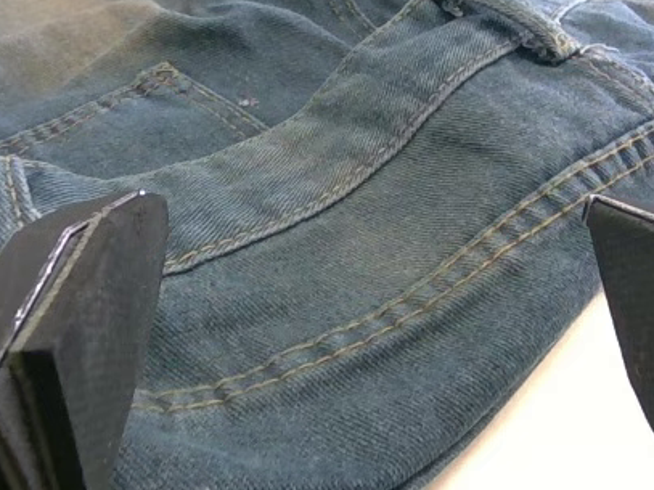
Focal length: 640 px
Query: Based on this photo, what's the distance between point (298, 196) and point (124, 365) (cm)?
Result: 11.1 centimetres
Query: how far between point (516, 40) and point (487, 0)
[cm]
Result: 1.9 centimetres
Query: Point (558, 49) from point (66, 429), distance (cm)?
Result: 19.9 centimetres
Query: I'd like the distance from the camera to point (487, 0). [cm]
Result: 22.1 centimetres
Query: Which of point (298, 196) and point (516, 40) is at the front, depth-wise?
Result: Point (298, 196)
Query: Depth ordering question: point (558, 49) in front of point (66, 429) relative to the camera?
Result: No
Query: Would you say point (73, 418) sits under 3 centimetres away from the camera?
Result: No
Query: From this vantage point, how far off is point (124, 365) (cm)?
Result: 8.1 centimetres
